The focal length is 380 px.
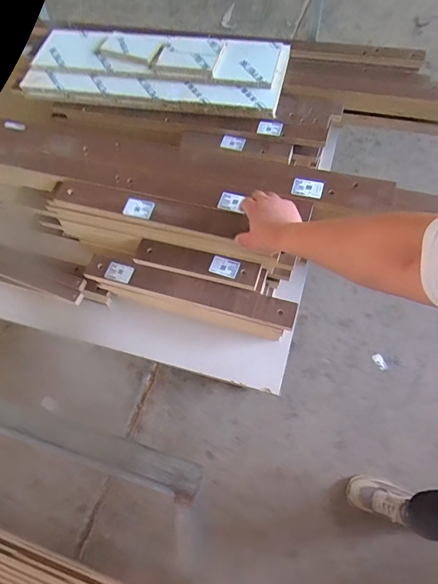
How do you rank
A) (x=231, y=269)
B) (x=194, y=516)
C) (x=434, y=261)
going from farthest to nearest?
1. (x=194, y=516)
2. (x=231, y=269)
3. (x=434, y=261)

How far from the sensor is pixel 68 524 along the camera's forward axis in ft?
4.246

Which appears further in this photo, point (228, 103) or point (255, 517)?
point (255, 517)

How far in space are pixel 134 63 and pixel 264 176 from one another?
50.7 centimetres

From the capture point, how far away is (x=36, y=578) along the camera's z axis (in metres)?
0.762

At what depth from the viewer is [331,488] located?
127.1cm

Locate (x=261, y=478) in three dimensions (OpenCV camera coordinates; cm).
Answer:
(14.4, 63.6, 130.5)

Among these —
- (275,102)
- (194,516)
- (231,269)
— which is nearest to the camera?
(231,269)

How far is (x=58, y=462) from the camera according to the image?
52.49 inches

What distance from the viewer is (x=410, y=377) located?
4.647 feet

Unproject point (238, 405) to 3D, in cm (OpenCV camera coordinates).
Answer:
(7.2, 41.6, 140.6)

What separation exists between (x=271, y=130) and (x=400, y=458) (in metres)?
1.139

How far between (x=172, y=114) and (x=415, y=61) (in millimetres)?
631

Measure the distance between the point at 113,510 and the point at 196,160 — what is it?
3.785ft

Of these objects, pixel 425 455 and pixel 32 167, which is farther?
pixel 425 455

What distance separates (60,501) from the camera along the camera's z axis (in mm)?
1321

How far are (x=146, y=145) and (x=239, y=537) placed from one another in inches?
46.69

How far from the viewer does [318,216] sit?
76.7cm

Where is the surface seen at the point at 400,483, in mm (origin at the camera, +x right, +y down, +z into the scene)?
(594, 626, 1253)

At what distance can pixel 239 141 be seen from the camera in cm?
95.1

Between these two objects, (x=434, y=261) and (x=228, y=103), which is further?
(x=228, y=103)

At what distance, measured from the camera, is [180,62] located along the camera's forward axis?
94.6 cm

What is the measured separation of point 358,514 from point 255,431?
0.410 meters
